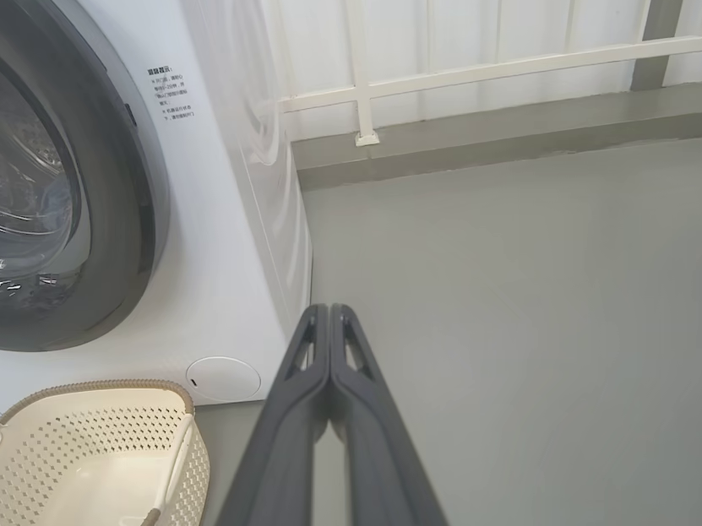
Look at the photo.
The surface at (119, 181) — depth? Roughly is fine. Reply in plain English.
The depth is 35 cm.
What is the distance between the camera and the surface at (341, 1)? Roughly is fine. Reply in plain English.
The camera is 100 cm from the surface at (341, 1).
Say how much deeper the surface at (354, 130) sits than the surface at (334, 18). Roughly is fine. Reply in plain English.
Estimated 19 cm.
